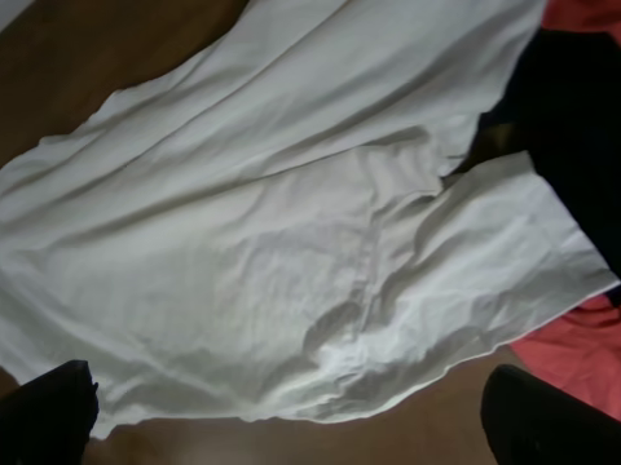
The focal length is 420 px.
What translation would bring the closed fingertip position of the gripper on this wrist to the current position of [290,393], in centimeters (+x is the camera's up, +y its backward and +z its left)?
(-12.1, -31.0, 1.5)

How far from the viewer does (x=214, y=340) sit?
414mm

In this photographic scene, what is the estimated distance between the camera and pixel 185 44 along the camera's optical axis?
1.246 ft

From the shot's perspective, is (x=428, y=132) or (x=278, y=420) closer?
(x=428, y=132)

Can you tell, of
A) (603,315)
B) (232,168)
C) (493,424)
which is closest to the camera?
(493,424)

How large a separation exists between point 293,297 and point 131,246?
0.563ft

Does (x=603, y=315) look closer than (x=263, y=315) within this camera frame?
Yes

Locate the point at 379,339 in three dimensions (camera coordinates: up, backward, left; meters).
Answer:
(-0.096, -0.381, -0.062)

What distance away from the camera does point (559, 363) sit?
13.59 inches

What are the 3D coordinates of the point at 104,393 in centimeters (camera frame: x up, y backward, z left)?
(-17.7, -44.9, 22.7)

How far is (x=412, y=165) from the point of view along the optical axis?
1.149 feet

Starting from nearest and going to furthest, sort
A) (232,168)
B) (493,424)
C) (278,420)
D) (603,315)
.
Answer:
1. (493,424)
2. (603,315)
3. (232,168)
4. (278,420)

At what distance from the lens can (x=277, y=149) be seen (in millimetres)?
369

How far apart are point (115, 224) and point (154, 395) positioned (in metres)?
0.185

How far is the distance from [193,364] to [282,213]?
7.23 inches

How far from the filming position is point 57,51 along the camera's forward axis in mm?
406

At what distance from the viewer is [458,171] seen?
1.145 feet

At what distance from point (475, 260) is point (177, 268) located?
27.3 centimetres

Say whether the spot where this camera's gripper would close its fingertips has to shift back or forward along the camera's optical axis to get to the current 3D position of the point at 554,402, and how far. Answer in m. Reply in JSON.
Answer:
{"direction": "back", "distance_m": 0.020}

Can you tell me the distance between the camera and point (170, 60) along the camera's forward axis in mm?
385

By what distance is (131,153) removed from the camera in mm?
396

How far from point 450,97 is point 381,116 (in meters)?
0.054

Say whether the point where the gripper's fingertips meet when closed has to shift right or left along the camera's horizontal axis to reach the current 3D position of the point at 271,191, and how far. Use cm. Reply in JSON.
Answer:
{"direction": "left", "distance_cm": 3.0}

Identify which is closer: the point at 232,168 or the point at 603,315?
the point at 603,315

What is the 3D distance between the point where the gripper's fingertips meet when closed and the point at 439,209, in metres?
0.288

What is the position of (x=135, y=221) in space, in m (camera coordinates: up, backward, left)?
(0.011, -0.411, 0.175)

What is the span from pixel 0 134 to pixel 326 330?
404mm
